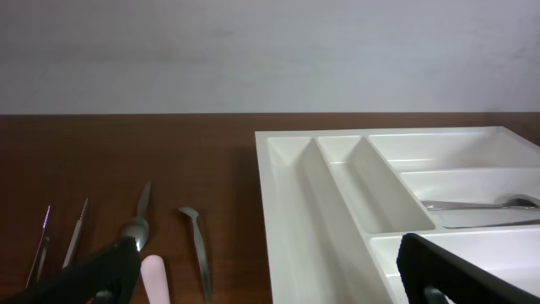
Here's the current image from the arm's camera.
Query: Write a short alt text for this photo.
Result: Several utensils lie on a dark brown table beside a white divided tray, seen from a robot gripper's camera.
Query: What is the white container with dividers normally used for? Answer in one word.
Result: Organizing
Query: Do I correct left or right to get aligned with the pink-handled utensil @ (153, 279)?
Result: Left.
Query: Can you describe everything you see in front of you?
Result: I see a dark brown table against a plain, pale wall. A white tray with several compartments is on the right with a metal utensil inside it, and a few more slim utensils lie loose on the left. The dark tips of my gripper show at the bottom of the view.
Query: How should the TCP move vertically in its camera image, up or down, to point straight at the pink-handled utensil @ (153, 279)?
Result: Down.
